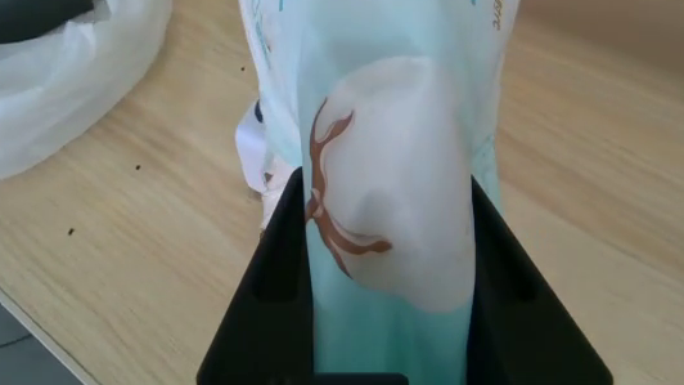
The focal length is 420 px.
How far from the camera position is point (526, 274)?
8.3 cm

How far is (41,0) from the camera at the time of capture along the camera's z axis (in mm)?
315

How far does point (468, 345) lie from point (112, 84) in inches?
11.12

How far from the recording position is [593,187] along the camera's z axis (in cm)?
25.2

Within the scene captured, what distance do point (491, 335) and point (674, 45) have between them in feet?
1.140

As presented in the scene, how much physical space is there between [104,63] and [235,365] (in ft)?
0.902

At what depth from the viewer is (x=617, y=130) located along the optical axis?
0.270 m

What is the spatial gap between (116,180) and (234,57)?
0.374ft

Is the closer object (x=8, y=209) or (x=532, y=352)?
(x=532, y=352)

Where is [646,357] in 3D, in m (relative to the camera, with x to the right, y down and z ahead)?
(0.157, 0.085, 0.210)

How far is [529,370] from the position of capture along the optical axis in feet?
0.217

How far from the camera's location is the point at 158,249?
232 mm

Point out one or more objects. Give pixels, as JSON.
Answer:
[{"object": "scanner", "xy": [251, 153]}, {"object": "tissue pack", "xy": [383, 153]}]

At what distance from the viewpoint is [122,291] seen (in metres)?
0.223

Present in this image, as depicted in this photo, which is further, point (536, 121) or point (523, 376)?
point (536, 121)

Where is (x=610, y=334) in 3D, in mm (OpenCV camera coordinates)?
(141, 74, 215)

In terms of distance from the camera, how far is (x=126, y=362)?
0.687 feet

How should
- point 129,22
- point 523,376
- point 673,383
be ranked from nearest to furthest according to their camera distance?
point 523,376, point 673,383, point 129,22
